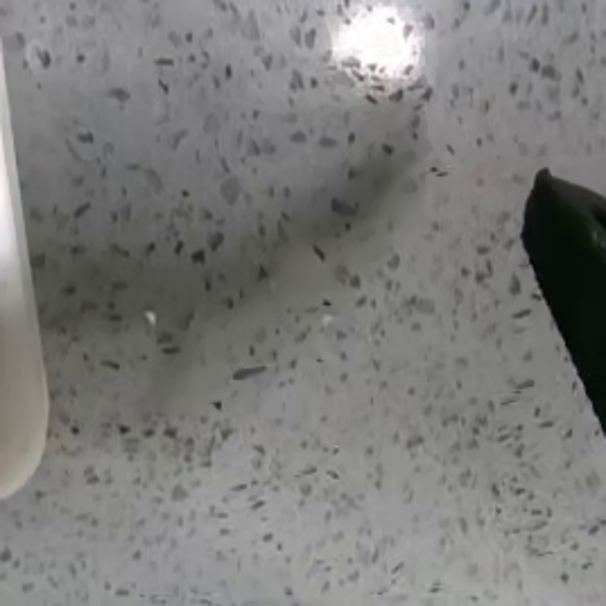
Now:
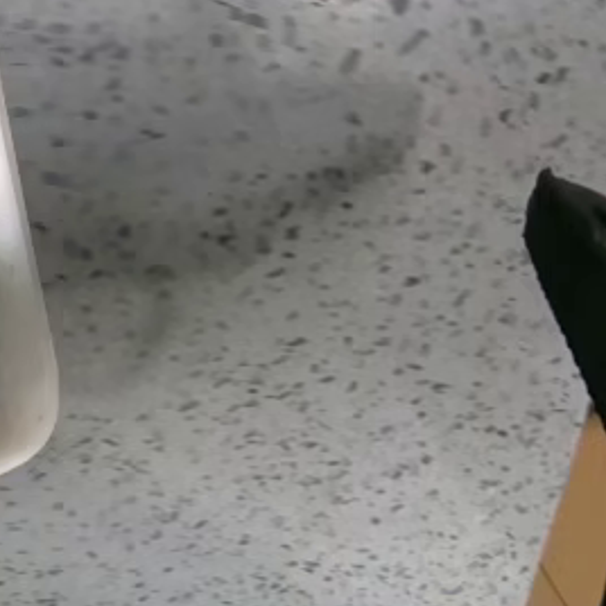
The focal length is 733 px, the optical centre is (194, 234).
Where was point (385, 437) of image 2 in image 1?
[590, 489]
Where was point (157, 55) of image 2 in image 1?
[459, 97]
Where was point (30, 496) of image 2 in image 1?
[245, 524]
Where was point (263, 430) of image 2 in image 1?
[478, 472]
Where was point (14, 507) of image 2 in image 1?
[227, 535]
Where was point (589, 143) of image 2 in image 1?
out of view
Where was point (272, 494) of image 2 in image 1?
[473, 540]
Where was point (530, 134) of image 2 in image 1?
out of view
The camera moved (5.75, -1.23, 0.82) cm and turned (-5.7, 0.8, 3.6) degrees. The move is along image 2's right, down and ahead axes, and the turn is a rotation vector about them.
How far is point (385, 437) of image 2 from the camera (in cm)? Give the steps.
Match in image 1: (590, 489)
Lens distortion: small
With the camera's turn undone = (590, 489) rotated by (5.7, -0.8, -3.6) degrees = (579, 384)
Parallax in x = 579 − 385 = 194 px
Pixels from centre = 579 − 194 = 385 px
Depth = (focal length × move right − pixels from centre × move ahead) / parallax = (733 × 5.75 − 385 × 0.82) / 194 = (4214.75 − 315.7) / 194 = 3899.05 / 194 = 20.1 cm
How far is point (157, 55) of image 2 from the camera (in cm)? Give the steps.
Match in image 1: (459, 97)
Lens distortion: small
With the camera's turn undone = (459, 97) rotated by (5.7, -0.8, -3.6) degrees = (442, 4)
Parallax in x = 442 − 157 = 285 px
Pixels from centre = 442 − 194 = 248 px
Depth = (focal length × move right − pixels from centre × move ahead) / parallax = (733 × 5.75 − 248 × 0.82) / 285 = (4214.75 − 203.36) / 285 = 4011.39 / 285 = 14.1 cm
